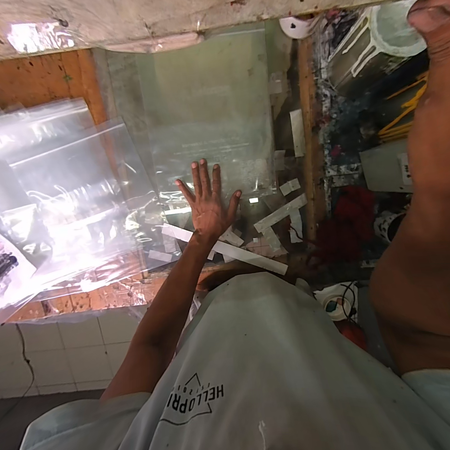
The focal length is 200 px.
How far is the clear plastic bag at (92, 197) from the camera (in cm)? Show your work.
Edges: (58, 137), (105, 284)
True size ≈ 38.0 cm
Size in the image = √((105 - 58)² + (284 - 137)²) = 154 px
Depth = focal length × true size / size in the image = 200 × 38.0 / 154 = 49.4 cm
